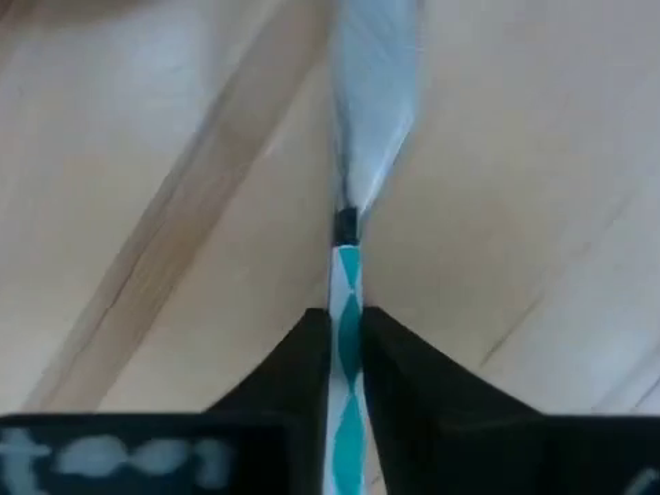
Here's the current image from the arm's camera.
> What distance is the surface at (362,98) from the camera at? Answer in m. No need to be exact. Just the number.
0.09
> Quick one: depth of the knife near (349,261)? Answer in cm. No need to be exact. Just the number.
10
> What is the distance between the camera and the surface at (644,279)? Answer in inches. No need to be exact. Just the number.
4
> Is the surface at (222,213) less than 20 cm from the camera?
yes
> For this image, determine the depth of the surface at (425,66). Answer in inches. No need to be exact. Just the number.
4
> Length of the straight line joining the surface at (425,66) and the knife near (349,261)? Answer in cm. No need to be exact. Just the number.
4
